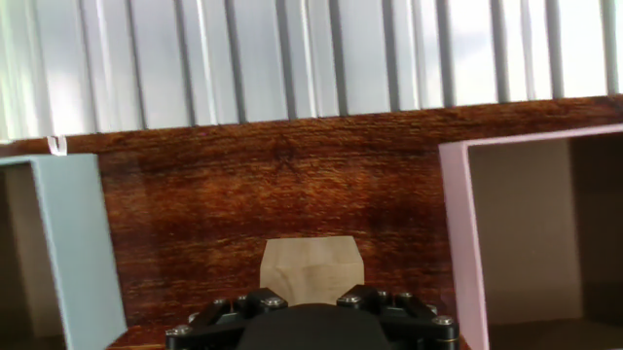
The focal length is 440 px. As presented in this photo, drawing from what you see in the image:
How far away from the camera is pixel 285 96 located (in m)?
0.344

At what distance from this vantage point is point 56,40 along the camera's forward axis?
352 millimetres

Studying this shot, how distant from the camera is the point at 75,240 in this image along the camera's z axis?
1.020 ft

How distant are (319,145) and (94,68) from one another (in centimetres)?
19.0

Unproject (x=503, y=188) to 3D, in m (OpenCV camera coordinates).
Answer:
(0.143, 0.005, 0.335)

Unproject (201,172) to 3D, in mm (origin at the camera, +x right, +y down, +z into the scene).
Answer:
(-91, -7, 352)

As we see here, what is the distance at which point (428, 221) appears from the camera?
0.343m

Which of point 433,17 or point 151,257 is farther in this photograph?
point 151,257

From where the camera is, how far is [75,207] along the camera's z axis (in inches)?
12.46

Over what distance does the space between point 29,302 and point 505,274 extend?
386 mm

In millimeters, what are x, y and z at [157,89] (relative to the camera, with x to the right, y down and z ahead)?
(-125, -72, 350)

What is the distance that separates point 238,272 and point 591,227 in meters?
0.274

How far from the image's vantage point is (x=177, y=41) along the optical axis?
347mm

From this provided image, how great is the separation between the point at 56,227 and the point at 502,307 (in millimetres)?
328

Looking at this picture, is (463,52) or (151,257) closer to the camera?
(463,52)

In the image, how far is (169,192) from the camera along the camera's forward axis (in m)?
0.355

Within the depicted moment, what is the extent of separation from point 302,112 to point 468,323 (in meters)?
0.199

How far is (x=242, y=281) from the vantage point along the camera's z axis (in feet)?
1.168

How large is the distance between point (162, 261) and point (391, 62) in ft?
0.794

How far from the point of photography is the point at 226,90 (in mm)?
347
